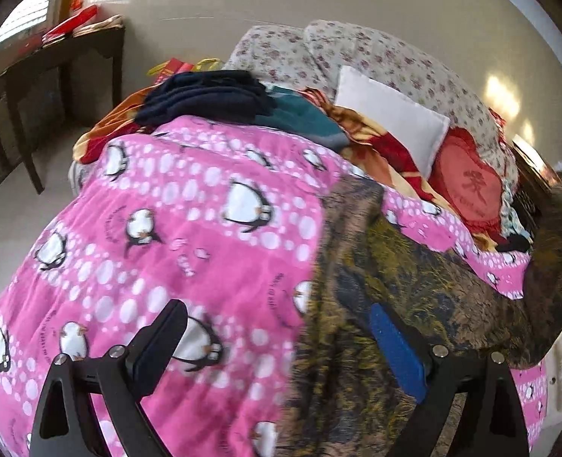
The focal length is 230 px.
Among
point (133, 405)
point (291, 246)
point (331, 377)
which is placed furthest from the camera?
point (291, 246)

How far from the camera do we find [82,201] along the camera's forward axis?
0.678 feet

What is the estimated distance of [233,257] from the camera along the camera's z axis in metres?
0.215

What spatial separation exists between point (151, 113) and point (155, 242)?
11.89 inches

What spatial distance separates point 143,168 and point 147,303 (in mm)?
154

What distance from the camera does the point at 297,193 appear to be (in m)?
0.246

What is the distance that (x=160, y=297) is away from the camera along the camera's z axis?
0.175m

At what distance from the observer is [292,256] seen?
22.3 cm

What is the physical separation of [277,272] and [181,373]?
0.128m

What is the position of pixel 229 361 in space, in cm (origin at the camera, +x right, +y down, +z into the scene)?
(-4.2, 10.8, 16.4)

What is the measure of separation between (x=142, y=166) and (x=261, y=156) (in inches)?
6.94

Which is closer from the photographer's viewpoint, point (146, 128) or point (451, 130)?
point (146, 128)

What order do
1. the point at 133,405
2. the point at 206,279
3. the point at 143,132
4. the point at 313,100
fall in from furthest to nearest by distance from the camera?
the point at 313,100 → the point at 143,132 → the point at 206,279 → the point at 133,405

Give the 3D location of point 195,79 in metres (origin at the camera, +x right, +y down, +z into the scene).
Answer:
(-0.174, -0.307, 0.381)

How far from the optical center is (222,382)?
15.3 cm

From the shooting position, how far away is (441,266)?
24.1 centimetres

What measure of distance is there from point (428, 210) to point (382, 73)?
20.54 inches

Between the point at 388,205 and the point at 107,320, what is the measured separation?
1.520 feet

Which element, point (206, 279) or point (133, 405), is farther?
point (206, 279)

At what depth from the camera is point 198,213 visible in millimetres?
225

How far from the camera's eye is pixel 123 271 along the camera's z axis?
17.4cm

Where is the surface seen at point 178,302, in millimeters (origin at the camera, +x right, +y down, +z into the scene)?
(-50, 35, 100)

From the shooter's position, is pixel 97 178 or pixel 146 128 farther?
pixel 146 128
